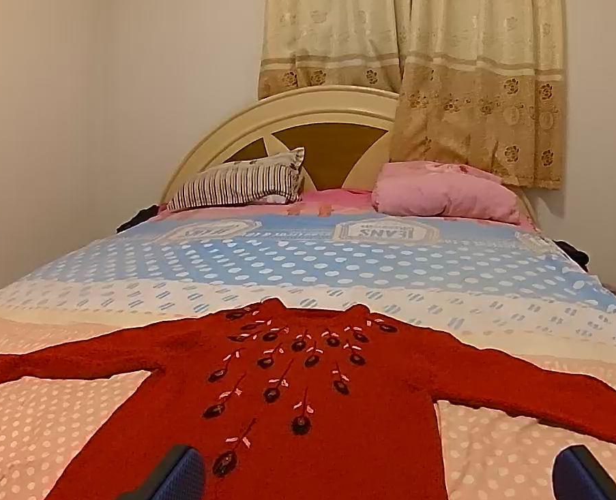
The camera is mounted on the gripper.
> Quick one: the point at x=228, y=219 nearer the lens than the point at x=115, y=332?
No
> How long would a straight line from the point at x=90, y=121 to the point at x=182, y=240 be?
1.52 m
> is the point at x=182, y=240 closer than 0.52 m to the camera
No
> What is the true 3D distance from the point at x=115, y=332 to the point at x=448, y=377?
0.51 m
> Checking: how far is the point at x=90, y=121 from my camera right now?
2.21 m
> the depth at the point at x=313, y=161?
2.03 m
